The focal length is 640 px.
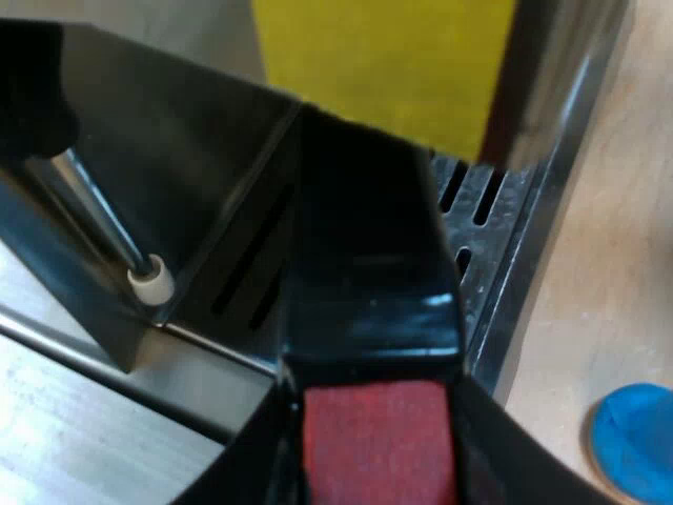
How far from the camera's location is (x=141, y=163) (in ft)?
0.646

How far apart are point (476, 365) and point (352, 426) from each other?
160 mm

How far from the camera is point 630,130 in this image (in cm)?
36.1

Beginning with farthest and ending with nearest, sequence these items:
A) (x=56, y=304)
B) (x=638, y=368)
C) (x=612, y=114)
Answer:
(x=612, y=114) > (x=638, y=368) > (x=56, y=304)

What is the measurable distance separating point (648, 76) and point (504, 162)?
37.0 centimetres

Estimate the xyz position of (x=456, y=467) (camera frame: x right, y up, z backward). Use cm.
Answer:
(1.5, -2.7, -8.8)

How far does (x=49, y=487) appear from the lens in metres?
0.216

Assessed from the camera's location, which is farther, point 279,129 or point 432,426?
point 279,129

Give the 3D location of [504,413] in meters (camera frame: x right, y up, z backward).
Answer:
(0.023, -0.021, -0.094)

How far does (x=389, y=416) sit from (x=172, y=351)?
6.64 inches

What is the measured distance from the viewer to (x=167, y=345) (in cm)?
23.7

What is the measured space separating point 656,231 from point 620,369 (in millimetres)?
81

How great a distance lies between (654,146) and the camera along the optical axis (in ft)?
1.168

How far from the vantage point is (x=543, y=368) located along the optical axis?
0.959 ft

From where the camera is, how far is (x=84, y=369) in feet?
0.777

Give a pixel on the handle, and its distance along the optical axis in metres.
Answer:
(369, 263), 0.088 metres

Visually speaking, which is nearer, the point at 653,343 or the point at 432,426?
the point at 432,426

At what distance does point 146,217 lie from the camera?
210mm
